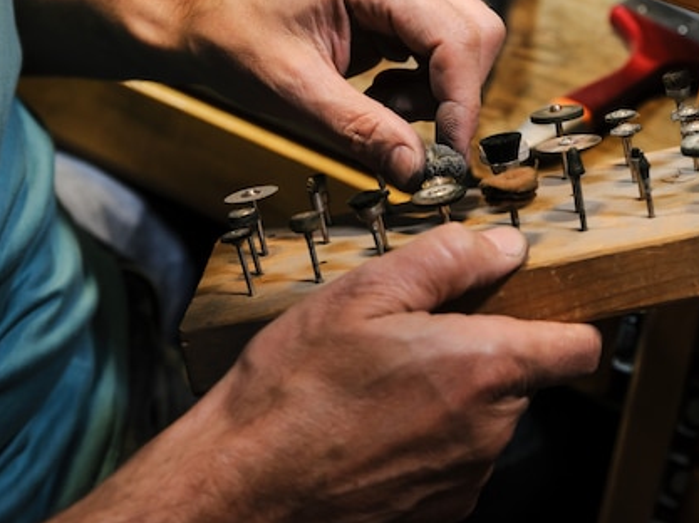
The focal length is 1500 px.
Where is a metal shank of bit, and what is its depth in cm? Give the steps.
Position in the image: (575, 180)
Endpoints: (572, 148), (584, 230)
Apparent span = √((584 − 572)² + (230 − 148)²) = 83 px
Physical span ≈ 3.0 cm
Distance = focal length × physical span ÷ apparent span = 1500 × 3.0 ÷ 83 = 54.2 cm
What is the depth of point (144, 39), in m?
0.732
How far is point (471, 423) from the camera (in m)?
0.548
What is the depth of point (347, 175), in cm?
82.2
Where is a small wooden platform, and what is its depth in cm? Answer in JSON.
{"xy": [585, 257], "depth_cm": 54.3}
